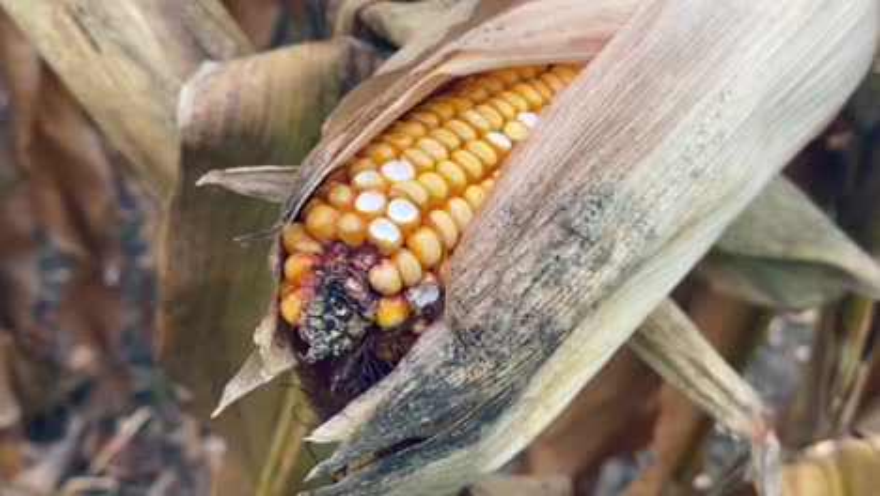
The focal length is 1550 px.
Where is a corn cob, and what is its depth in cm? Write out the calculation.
Position in the image: (403, 215)
Endpoints: (301, 346), (523, 68)
Span in pixels = √((523 - 301)² + (346 - 68)²) = 356 px
True span ≈ 8.7 cm
Distance from the camera = focal length · true span / span in pixels = 1550 · 8.7 / 356 = 37.9 cm
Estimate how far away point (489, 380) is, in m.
0.374
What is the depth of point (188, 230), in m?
0.475
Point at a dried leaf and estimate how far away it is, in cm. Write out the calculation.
Position in the image: (267, 100)
Endpoints: (183, 138), (373, 55)
Span in pixels = √((373 - 183)² + (138 - 55)²) = 207 px
True span ≈ 6.4 cm
Distance from the camera = focal length · true span / span in pixels = 1550 · 6.4 / 207 = 47.9 cm
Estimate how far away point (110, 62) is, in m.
0.505
